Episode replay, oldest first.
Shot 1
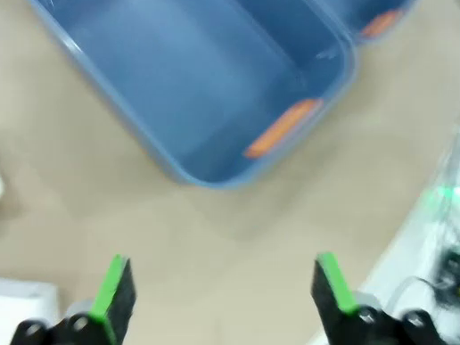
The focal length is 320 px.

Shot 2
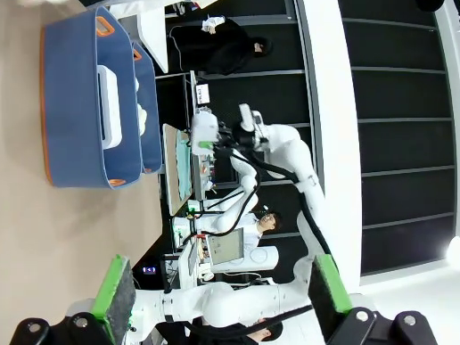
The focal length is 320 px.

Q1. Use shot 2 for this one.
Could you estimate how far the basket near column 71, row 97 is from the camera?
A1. Approx. 16.1 in.

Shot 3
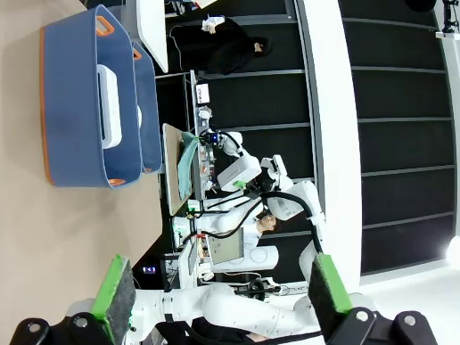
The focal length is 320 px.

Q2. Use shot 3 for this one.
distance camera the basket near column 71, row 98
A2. Approx. 16.1 in.

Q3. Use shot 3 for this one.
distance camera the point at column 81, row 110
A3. Approx. 16.0 in.

